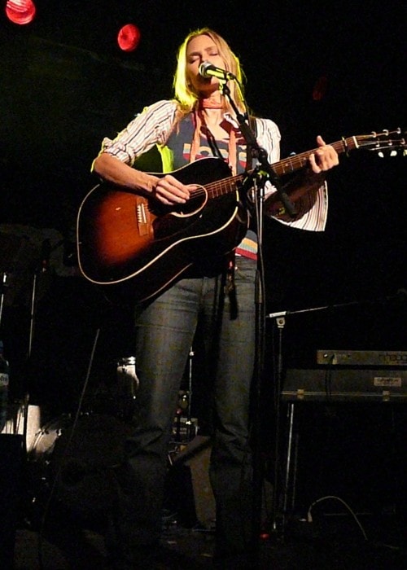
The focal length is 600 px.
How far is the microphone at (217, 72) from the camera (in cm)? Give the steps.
Edge pixels: (201, 63), (235, 79)
Actual span parallel to the image plane ≈ 12.6 cm
Span in the image = √((235 − 201)² + (79 − 63)²) = 38 px
Distance = focal length × actual span ÷ span in the image = 600 × 12.6 ÷ 38 = 198.9 cm
